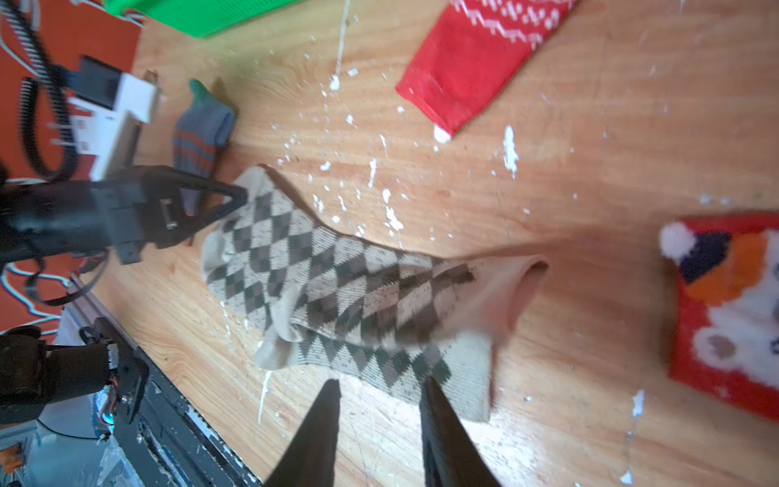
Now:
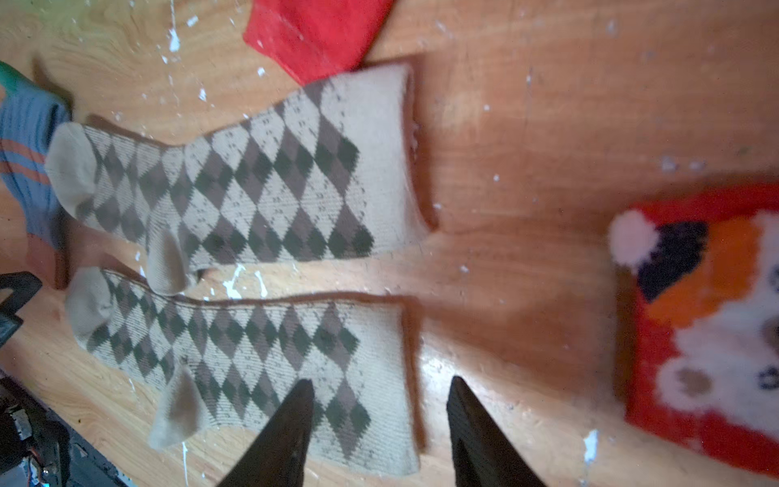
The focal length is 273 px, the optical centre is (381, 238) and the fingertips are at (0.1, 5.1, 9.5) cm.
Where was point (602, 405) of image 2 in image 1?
[649, 369]
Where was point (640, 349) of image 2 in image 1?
[680, 318]
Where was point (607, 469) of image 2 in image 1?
[652, 423]
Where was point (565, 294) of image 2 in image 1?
[623, 282]
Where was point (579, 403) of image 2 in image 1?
[630, 367]
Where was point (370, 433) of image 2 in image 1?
[449, 384]
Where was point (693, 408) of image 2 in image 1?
[721, 366]
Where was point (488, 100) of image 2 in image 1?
[573, 145]
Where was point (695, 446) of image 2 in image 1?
[723, 394]
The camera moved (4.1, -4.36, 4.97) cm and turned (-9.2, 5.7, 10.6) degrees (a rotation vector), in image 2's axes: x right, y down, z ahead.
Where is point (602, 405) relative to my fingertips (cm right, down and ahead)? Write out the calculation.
In image 1: (649, 369)
Lens distortion: small
Corrected for the turn = (649, 369) rotated by (9.2, -5.7, -10.6) degrees = (603, 269)
Shift in y = 269 - 405 = -136 px
Pixels from centre = 269 - 238 = 31 px
Depth = (focal length × move down - pixels from centre × move ahead) / shift = (273 × (-4.36) - 31 × 4.97) / (-136) = (-1190.28 - 154.07) / (-136) = -1344.35 / (-136) = 9.9 cm
Right of the camera ≈ 8.0 cm
Down from the camera ≈ 5.6 cm
Offset = (right, down, depth) - fingertips = (8.0, 5.6, 9.9) - (0.1, 5.1, 9.5) = (7.9, 0.5, 0.4) cm
If I closed now, would that point be between the fingertips? no
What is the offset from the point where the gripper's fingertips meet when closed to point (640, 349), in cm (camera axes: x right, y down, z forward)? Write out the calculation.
In image 1: (680, 318)
Lens distortion: small
Corrected for the turn = (680, 318) rotated by (9.2, -5.7, -10.6) degrees = (626, 220)
Shift in y = 220 - 349 = -129 px
Pixels from centre = 220 - 238 = -18 px
Depth = (focal length × move down - pixels from centre × move ahead) / shift = (273 × (-4.36) - (-18) × 4.97) / (-129) = (-1190.28 - (-89.46)) / (-129) = -1100.82 / (-129) = 8.5 cm
Right of the camera ≈ 8.1 cm
Down from the camera ≈ 3.2 cm
Offset = (right, down, depth) - fingertips = (8.1, 3.2, 8.5) - (0.1, 5.1, 9.5) = (8.0, -1.9, -1.0) cm
If I closed now, would that point be between the fingertips? no
